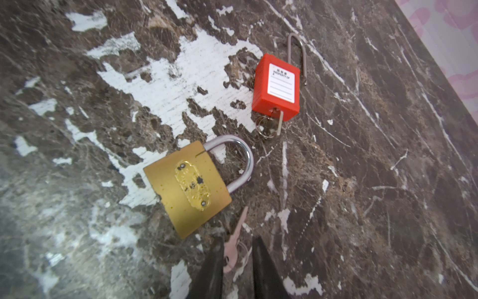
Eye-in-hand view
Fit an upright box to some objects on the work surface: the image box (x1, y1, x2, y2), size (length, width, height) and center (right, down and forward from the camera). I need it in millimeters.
- red padlock: [252, 33, 307, 136], [81, 44, 21], [35, -58, 159] mm

